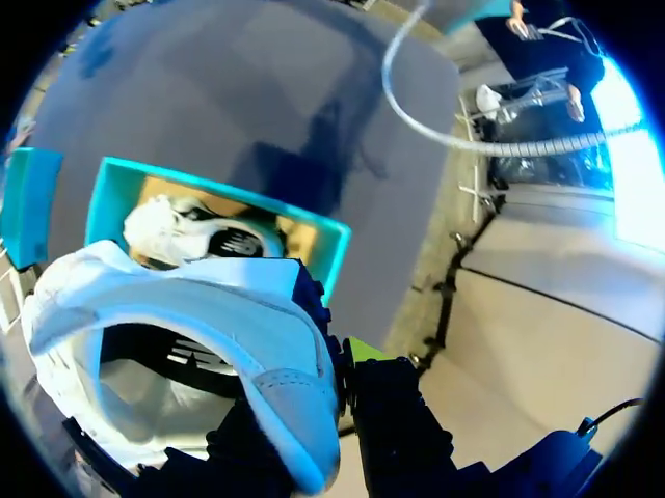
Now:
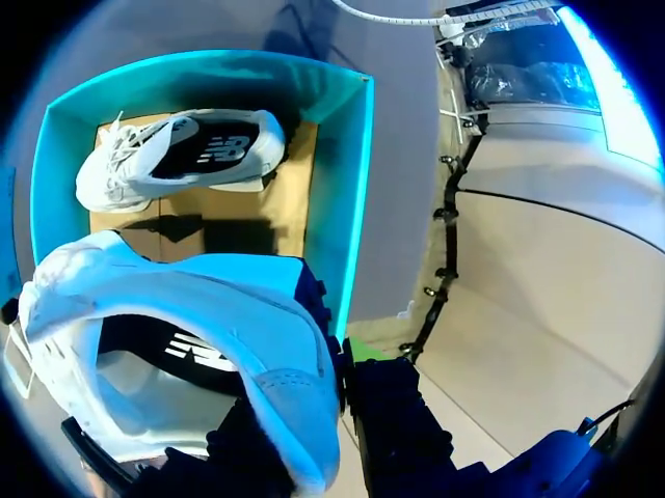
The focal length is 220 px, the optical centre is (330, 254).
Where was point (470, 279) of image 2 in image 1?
[454, 352]
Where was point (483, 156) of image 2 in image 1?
[492, 236]
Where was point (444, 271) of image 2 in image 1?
[432, 340]
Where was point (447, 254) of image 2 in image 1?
[439, 325]
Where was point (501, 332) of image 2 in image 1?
[473, 406]
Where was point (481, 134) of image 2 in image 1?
[495, 213]
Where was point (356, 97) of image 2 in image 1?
[336, 236]
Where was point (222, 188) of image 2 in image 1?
hidden
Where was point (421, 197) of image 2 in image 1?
[394, 294]
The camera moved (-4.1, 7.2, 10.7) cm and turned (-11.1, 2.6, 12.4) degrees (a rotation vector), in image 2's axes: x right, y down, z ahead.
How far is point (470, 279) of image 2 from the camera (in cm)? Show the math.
In image 1: (454, 352)
Lens distortion: too large to triangulate
Estimated depth ≈ 131.9 cm
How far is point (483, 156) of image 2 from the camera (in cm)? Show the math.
In image 1: (492, 236)
Lens distortion: too large to triangulate
Estimated depth ≈ 117.6 cm
